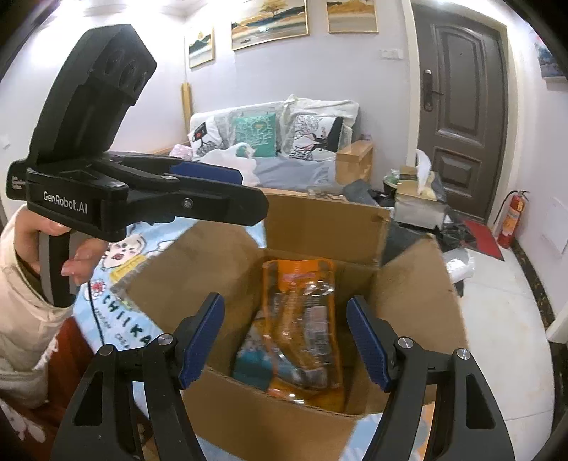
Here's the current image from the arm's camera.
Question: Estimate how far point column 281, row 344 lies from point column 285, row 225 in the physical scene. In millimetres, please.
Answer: The distance is about 122 millimetres.

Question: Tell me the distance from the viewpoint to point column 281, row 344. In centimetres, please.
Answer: Its depth is about 19.9 centimetres.

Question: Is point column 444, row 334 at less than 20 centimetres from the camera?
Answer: yes

